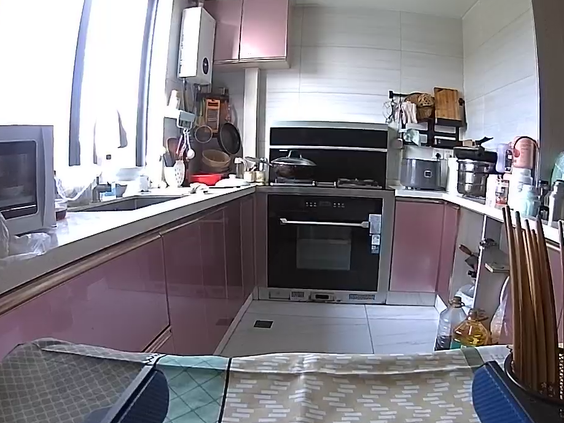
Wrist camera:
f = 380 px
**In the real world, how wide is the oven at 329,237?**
2.7 feet

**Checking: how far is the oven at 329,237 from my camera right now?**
8.1 feet

